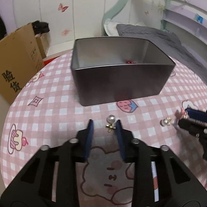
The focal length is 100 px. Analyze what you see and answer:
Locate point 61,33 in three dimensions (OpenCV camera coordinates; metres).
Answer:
(-0.530, -0.854, 0.907)

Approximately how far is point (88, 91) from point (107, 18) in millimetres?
1328

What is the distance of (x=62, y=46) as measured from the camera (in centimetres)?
94.5

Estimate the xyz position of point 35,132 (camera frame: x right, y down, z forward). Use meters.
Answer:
(-0.099, 0.044, 0.115)

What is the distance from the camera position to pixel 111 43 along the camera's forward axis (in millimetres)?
154

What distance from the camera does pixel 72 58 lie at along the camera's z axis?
0.101 meters

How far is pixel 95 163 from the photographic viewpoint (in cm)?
9.9

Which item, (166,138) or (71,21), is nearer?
(166,138)

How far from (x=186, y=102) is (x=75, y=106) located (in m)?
0.213

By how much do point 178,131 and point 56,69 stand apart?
0.866ft

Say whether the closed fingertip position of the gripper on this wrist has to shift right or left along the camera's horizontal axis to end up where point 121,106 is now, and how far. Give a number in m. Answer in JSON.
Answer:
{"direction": "right", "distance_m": 0.024}

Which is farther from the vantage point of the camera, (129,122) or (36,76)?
(36,76)

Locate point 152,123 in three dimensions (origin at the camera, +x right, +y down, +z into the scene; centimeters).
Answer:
(7.1, 3.0, 12.8)

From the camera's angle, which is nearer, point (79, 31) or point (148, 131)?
point (148, 131)

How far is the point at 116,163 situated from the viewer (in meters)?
0.100

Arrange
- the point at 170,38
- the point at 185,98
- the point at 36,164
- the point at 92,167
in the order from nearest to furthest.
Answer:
1. the point at 36,164
2. the point at 92,167
3. the point at 185,98
4. the point at 170,38

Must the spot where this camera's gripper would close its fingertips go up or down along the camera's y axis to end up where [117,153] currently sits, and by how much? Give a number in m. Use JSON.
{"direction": "down", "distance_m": 0.033}

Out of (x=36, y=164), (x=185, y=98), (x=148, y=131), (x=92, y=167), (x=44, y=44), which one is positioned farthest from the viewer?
(x=44, y=44)

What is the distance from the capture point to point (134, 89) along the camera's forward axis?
0.435 ft

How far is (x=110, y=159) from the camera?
0.103 metres

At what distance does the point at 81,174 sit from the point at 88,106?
9.3cm

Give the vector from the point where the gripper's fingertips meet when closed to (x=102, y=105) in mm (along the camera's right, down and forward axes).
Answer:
(-4, -24, 13)

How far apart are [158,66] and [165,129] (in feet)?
0.296

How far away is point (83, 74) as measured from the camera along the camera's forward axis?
95 millimetres

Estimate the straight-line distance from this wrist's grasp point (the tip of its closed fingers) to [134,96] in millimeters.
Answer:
61

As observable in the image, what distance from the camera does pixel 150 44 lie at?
0.148 meters

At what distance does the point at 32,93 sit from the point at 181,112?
0.877ft
